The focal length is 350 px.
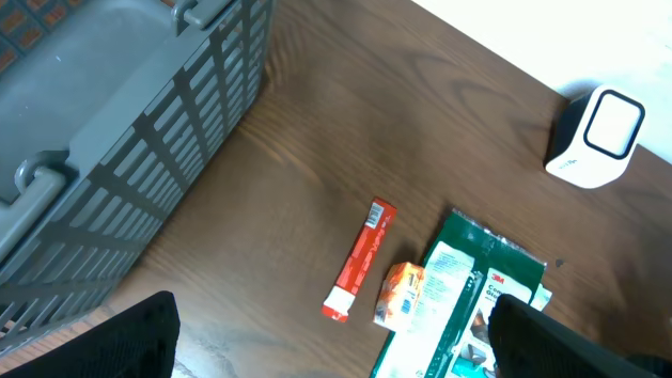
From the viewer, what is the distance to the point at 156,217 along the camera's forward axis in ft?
1.10

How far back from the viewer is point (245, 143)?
44.5 centimetres

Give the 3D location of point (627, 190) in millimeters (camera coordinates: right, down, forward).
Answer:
(461, 3, 540)

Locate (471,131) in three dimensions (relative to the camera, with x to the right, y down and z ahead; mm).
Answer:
(202, -85, 514)

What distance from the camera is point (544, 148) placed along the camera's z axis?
20.91 inches

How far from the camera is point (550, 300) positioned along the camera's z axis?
1.534 ft

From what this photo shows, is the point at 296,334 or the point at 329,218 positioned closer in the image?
the point at 296,334

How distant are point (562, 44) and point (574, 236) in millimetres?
279

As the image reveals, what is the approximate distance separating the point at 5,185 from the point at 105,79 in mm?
157

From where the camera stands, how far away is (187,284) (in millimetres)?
390

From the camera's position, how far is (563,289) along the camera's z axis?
47.5 centimetres

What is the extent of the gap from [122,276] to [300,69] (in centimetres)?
33.6

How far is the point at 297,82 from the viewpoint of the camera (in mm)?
481

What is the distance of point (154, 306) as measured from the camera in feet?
0.28

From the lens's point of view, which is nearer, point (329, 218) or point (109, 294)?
point (109, 294)

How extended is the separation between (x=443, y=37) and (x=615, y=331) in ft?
1.62

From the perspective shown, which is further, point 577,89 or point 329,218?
point 577,89

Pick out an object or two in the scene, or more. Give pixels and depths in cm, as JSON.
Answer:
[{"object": "grey basket", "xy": [121, 125], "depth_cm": 19.3}]
